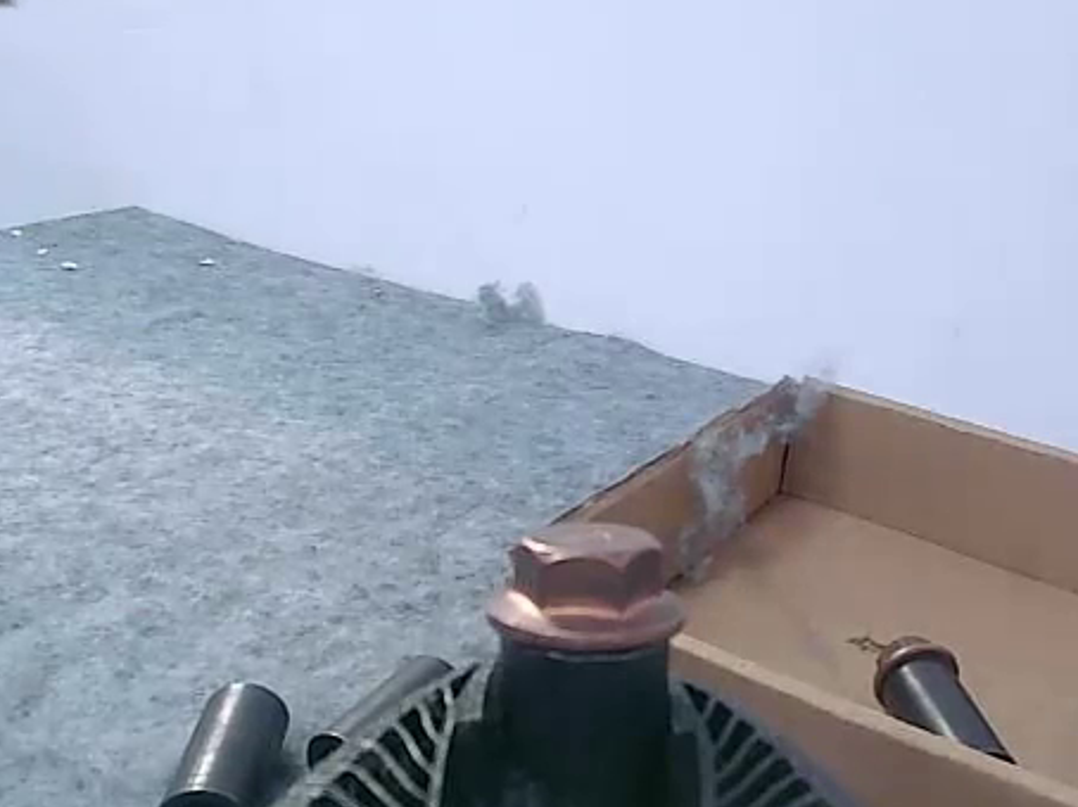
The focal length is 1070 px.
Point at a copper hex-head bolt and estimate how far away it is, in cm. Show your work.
Position in the image: (587, 589)
Endpoints: (509, 587), (663, 587)
Span in the image = 663 - 509 = 154 px
Physical span ≈ 1.6 cm
Depth = focal length * physical span / span in the image = 1070 * 1.6 / 154 = 11.1 cm
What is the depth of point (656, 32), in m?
0.45
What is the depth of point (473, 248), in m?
0.54
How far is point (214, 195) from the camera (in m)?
0.61
